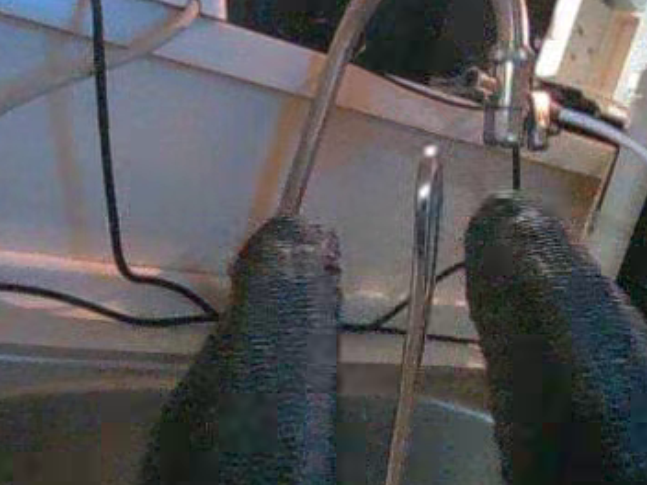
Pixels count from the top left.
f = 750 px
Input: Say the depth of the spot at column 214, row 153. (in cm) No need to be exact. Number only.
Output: 53
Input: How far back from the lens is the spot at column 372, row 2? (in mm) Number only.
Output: 477
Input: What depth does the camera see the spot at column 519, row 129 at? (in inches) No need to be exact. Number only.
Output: 15
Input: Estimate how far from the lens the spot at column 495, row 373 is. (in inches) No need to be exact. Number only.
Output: 3
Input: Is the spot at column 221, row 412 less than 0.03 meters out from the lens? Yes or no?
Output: No
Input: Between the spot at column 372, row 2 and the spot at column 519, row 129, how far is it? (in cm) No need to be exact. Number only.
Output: 16
